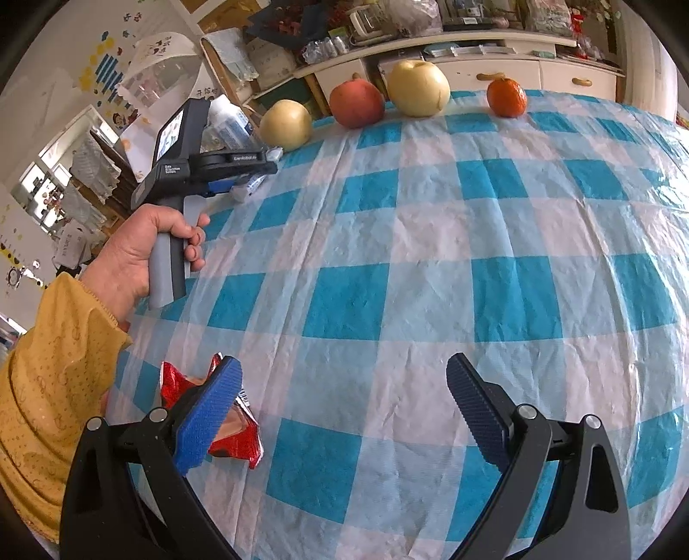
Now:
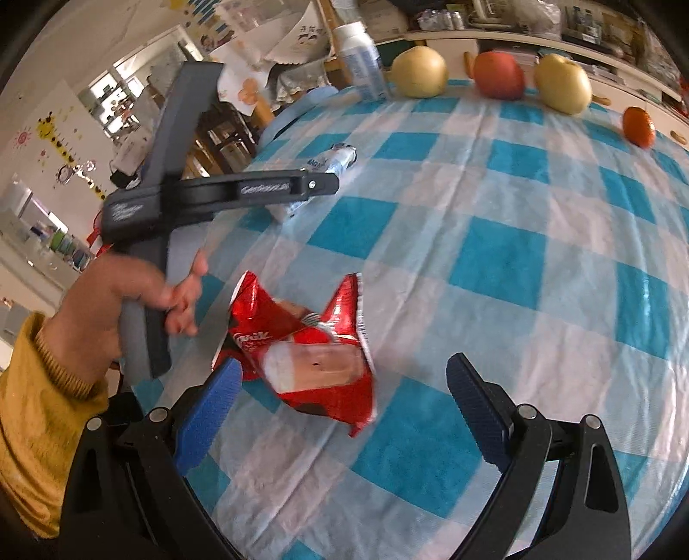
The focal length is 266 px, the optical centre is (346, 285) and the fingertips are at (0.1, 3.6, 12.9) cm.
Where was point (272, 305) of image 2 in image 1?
[187, 383]
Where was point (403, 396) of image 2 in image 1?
[284, 433]
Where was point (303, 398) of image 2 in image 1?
[216, 446]
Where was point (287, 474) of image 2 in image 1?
[230, 506]
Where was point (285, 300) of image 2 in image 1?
[196, 377]
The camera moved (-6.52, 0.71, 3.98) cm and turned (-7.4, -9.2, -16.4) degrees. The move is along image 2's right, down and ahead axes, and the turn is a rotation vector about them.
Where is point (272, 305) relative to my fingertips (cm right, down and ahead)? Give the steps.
In image 1: (187, 383)
Lens distortion: too large to triangulate
Depth ~ 15.8 cm
Right of the camera ~ -4.5 cm
Down from the camera ~ 1.3 cm
From the fingertips = (right, down, depth) - fingertips = (-4.5, 1.3, 15.8) - (0.1, 3.6, 12.9) = (-4.6, -2.3, 2.9) cm
Is that point where the fingertips would close? no
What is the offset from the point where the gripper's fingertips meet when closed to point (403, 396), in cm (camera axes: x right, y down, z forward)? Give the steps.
In image 1: (284, 433)
Lens distortion: too large to triangulate
Depth ~ 12.2 cm
Right of the camera ~ 2.8 cm
Down from the camera ~ 5.5 cm
From the fingertips = (right, down, depth) - fingertips = (2.8, 5.5, 12.2) - (0.1, 3.6, 12.9) = (2.7, 1.9, -0.7) cm
Is that point where the fingertips would close? maybe
